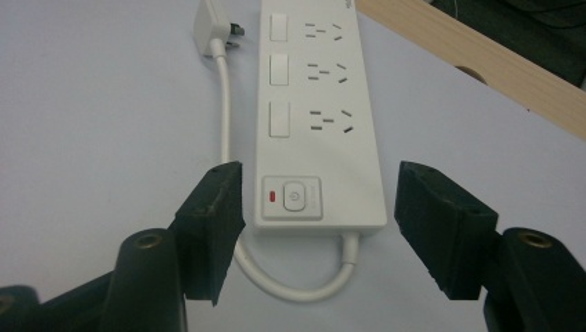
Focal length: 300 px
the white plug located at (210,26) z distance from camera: 23 cm
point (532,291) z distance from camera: 5 cm
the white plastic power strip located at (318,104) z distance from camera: 22 cm
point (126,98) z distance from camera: 23 cm
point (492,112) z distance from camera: 27 cm
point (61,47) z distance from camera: 24 cm
